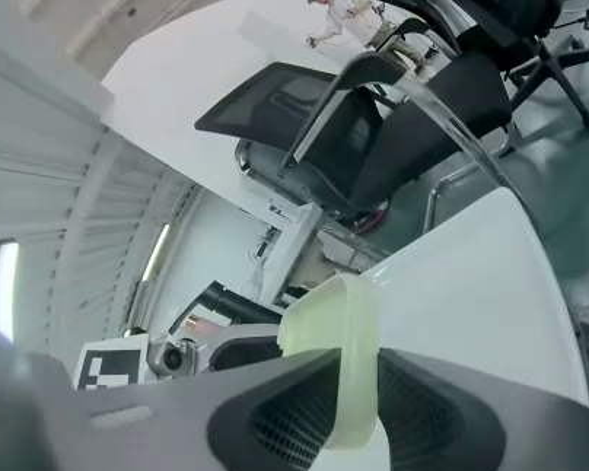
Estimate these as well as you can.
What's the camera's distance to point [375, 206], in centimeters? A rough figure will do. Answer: about 57 cm
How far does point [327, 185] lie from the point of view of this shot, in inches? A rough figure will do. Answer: about 53 in
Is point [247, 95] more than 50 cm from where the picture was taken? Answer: yep
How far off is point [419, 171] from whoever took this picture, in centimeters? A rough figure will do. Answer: about 40 cm
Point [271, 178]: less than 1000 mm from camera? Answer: nope
